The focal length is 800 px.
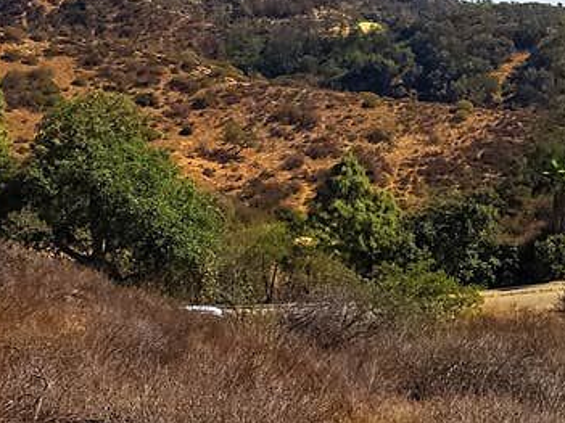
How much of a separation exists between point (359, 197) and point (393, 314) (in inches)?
453

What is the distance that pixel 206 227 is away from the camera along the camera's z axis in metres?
17.8

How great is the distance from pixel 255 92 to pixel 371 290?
36.9 meters

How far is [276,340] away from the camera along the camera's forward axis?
10220mm

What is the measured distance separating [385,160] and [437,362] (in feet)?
103

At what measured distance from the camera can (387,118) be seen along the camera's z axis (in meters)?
45.9

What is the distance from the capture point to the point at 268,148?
41932 mm

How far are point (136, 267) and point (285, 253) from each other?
174 inches

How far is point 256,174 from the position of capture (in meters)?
38.8

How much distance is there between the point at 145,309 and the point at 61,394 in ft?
17.0

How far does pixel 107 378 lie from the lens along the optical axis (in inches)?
301

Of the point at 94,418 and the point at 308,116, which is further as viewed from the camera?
the point at 308,116

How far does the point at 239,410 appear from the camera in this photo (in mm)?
6725

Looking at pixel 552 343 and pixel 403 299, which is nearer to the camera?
pixel 552 343

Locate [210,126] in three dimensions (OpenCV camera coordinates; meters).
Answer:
(-3.85, -4.73, 45.11)

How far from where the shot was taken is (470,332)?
38.8 feet

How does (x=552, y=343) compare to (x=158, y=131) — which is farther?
(x=158, y=131)

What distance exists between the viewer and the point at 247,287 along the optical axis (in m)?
17.7

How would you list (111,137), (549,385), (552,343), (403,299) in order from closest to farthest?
(549,385) → (552,343) → (403,299) → (111,137)

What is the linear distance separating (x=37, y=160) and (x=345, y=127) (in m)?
27.4

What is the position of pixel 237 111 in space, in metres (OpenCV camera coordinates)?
(-2.48, -5.73, 46.57)

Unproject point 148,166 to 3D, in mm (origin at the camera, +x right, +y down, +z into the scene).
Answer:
(-2769, -994, 17848)

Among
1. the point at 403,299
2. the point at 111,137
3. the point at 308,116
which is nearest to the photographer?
the point at 403,299
